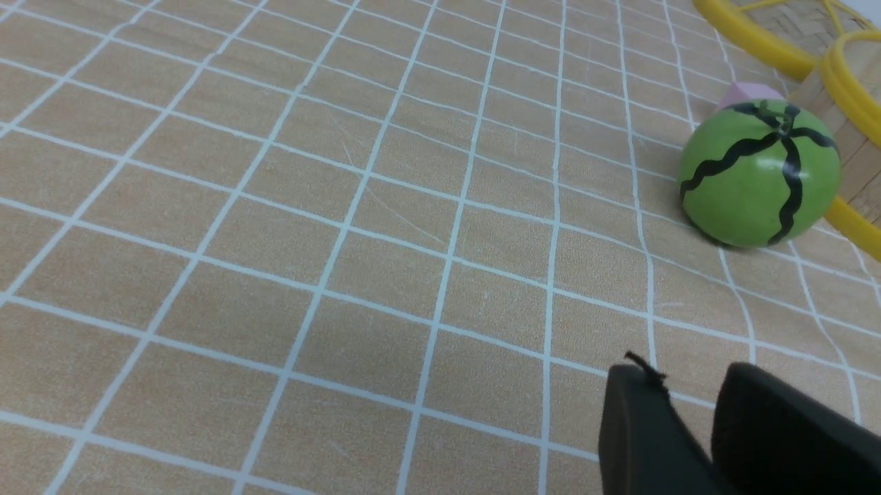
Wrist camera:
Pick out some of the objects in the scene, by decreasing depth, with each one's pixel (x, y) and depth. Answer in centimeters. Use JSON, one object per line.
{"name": "yellow basket", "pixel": [791, 38], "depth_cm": 54.4}
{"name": "pink block", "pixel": [738, 92], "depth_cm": 40.3}

